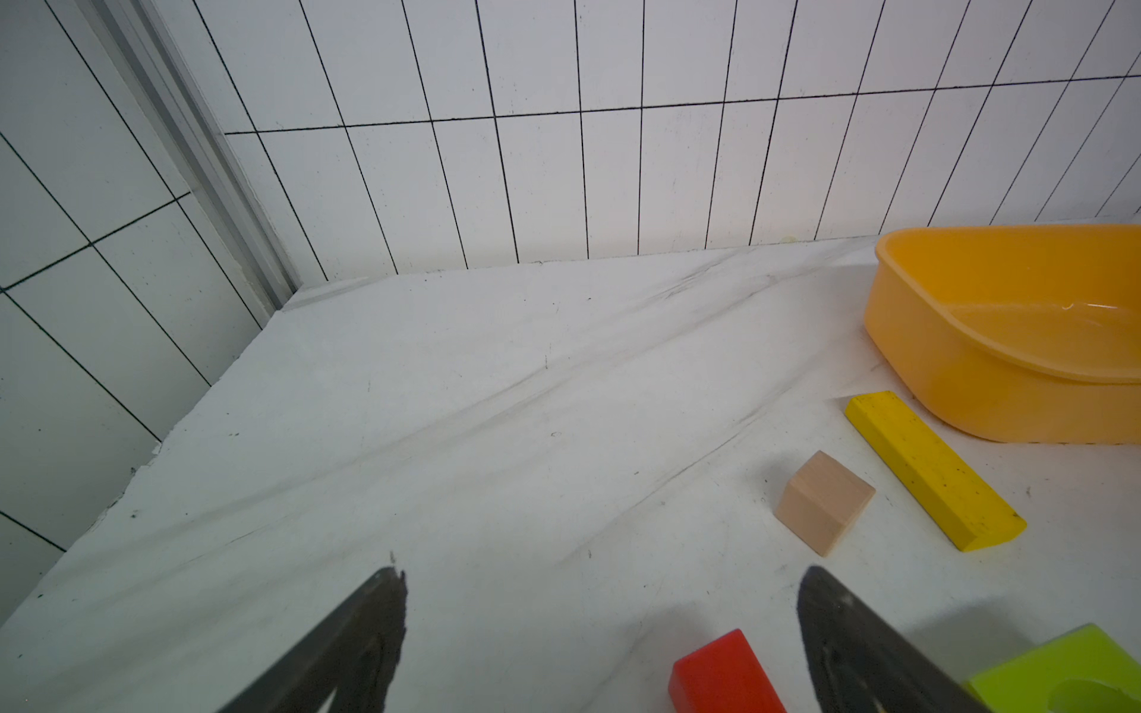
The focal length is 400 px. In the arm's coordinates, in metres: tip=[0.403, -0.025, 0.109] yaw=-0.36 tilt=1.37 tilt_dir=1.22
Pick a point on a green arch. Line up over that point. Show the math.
Green arch: at (1044, 669)
Where the gripper would land: (597, 707)
Offset right in the picture ≈ 0.164 m
Offset up in the picture ≈ 0.005 m
Picture right, in the arm's axes = (cos(yaw), sin(yaw)) = (cos(-0.36), sin(-0.36)) = (0.936, -0.352)
Picture up, in the arm's axes = (-sin(yaw), cos(yaw)) = (0.352, 0.936)
Move = offset right · picture right + offset up · picture up = 0.164 · (0.936, -0.352) + 0.005 · (0.352, 0.936) = (0.155, -0.053) m
Goal = tip + move = (0.403, -0.025) + (0.155, -0.053) = (0.558, -0.078) m
Distance to move = √(0.155² + (-0.053)²) = 0.164 m
Lined up before moving (within 0.02 m)? 0.164 ≥ 0.02, so no
